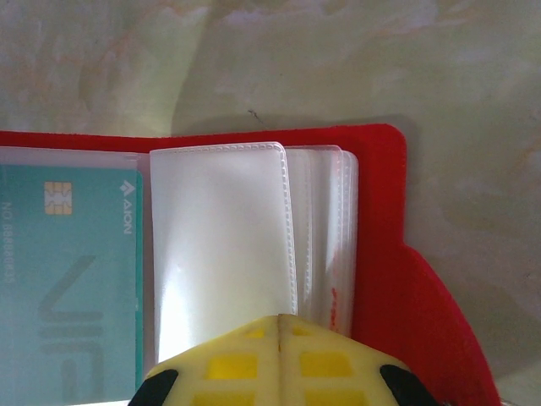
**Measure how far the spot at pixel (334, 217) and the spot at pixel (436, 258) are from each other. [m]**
0.027 m

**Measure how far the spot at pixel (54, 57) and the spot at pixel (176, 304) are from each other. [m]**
0.135 m

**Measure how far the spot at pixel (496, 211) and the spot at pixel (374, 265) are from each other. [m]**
0.031 m

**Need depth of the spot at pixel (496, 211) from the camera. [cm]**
7.4 cm

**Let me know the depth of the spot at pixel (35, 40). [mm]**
165 mm

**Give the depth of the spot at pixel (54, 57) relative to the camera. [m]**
0.157 m

